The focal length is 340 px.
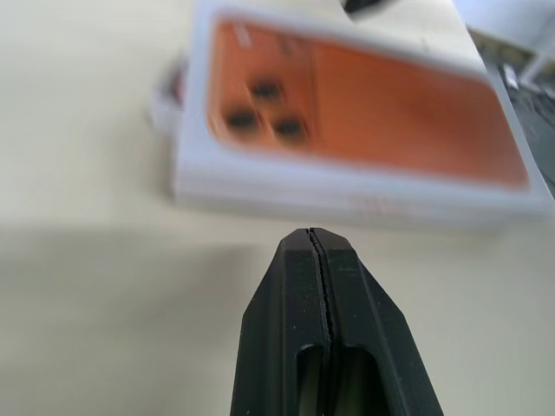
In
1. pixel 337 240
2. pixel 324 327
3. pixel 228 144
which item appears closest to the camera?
pixel 324 327

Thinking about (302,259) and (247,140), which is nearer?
(302,259)

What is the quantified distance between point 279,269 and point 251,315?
0.039 feet

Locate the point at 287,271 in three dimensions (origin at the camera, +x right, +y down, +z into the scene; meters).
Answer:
(0.002, 0.013, 0.070)

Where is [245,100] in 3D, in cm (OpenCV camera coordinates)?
(-1.2, -4.2, 13.1)

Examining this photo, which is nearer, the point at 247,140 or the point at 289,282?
the point at 289,282

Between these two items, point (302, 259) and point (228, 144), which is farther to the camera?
point (228, 144)

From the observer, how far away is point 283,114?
131 mm

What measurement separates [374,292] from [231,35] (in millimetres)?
125

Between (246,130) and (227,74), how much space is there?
1.10 inches

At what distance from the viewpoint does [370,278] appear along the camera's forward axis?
0.071 metres

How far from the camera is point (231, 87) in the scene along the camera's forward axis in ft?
0.434

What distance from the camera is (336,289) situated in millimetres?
66

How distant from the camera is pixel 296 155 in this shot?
124 mm

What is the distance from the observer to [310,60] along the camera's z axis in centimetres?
14.7

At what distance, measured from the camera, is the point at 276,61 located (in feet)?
0.466

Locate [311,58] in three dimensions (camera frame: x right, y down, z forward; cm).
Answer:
(1.5, -6.6, 14.8)

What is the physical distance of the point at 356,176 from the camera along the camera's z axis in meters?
0.127

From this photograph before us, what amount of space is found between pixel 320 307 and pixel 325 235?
0.025 meters

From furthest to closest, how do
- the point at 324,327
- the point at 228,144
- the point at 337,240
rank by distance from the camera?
the point at 228,144 → the point at 337,240 → the point at 324,327

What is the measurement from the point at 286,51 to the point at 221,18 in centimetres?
3.2

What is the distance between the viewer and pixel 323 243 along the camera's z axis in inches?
3.15

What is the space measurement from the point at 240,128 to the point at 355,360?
91 millimetres
